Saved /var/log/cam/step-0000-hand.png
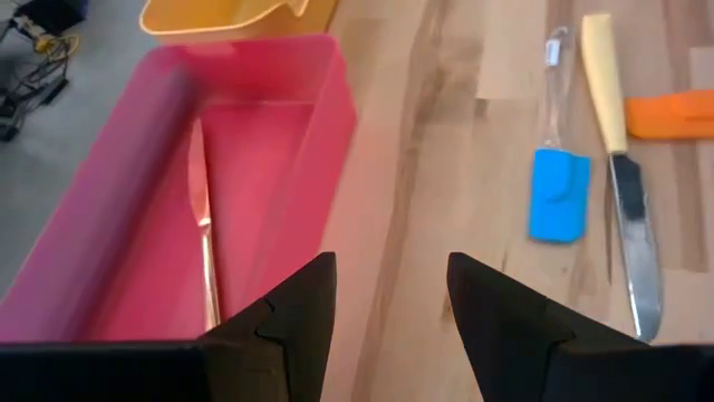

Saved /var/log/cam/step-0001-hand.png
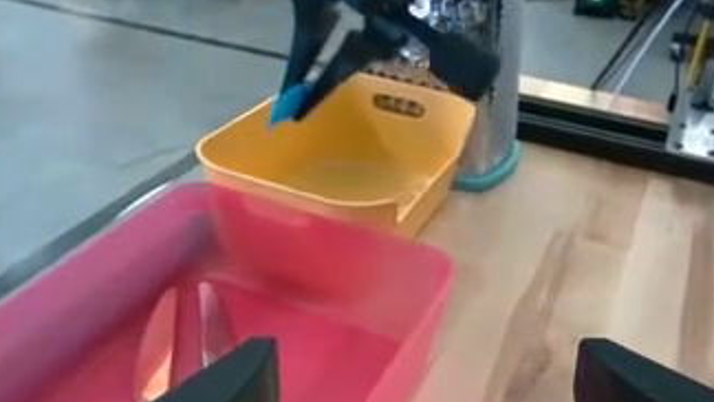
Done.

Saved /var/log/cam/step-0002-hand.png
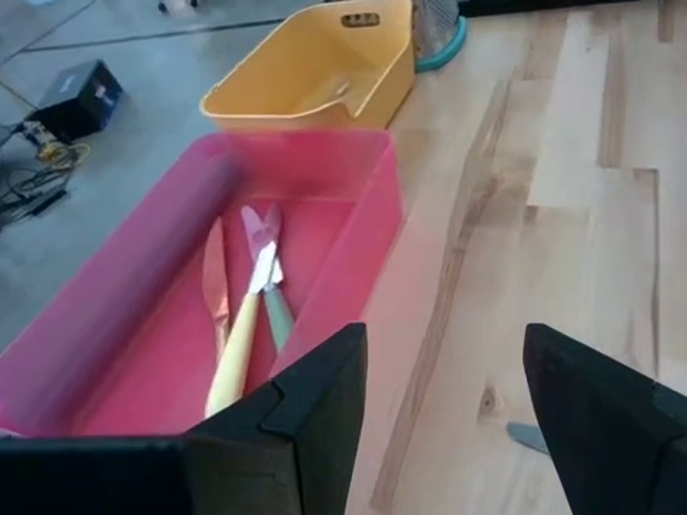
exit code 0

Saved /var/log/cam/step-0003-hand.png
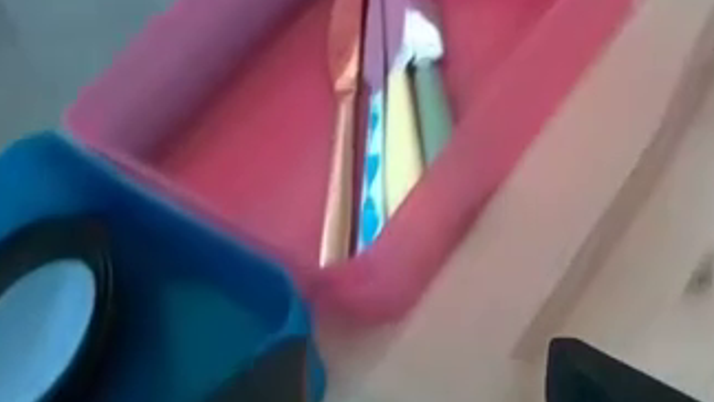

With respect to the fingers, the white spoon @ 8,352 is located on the left.
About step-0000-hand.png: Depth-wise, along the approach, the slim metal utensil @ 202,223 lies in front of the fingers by 168 millimeters.
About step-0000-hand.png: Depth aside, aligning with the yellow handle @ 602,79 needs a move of 151 millimeters to the right and 53 millimeters up.
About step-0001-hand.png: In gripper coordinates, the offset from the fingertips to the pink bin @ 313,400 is 39 millimeters to the left, 161 millimeters down and 244 millimeters forward.
